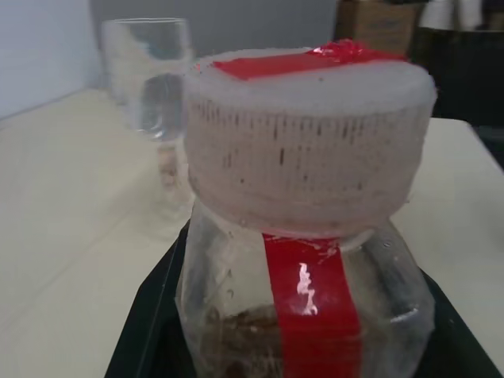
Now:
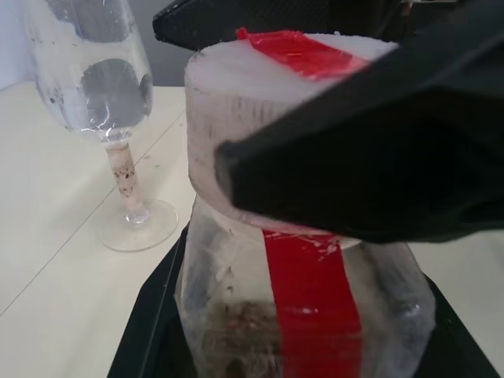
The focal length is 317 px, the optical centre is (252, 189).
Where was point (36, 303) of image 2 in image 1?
[87, 274]
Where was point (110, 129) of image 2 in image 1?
[161, 132]
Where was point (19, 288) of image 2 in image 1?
[74, 260]
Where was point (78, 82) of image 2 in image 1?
[140, 91]
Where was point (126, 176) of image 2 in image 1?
[169, 173]
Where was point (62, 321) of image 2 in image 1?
[108, 290]
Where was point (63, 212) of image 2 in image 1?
[111, 200]
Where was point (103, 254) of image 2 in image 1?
[144, 239]
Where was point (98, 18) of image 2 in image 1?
[164, 40]
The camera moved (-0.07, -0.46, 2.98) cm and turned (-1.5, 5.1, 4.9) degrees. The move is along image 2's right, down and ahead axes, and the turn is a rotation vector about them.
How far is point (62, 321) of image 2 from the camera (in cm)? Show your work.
Match in image 1: (108, 290)
Lens distortion: small
With the camera's turn undone = (108, 290) rotated by (1.5, -5.1, -4.9) degrees = (83, 299)
Shift in y = 299 - 321 = -22 px
Pixels from centre = 299 - 189 = 110 px
Depth = (focal length * move down - pixels from centre * move ahead) / shift = (317 * (-0.46) - 110 * 2.98) / (-22) = (-145.82 - 327.8) / (-22) = -473.62 / (-22) = 21.5 cm
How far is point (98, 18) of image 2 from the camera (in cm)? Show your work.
Match in image 1: (164, 40)
Lens distortion: small
With the camera's turn undone = (164, 40) rotated by (1.5, -5.1, -4.9) degrees = (118, 35)
Shift in x = 118 - 98 = 20 px
Pixels from centre = 118 - 252 = -134 px
Depth = (focal length * move right - pixels from centre * move ahead) / shift = (317 * (-0.07) - (-134) * 2.98) / 20 = (-22.19 - (-399.32)) / 20 = 377.13 / 20 = 18.9 cm
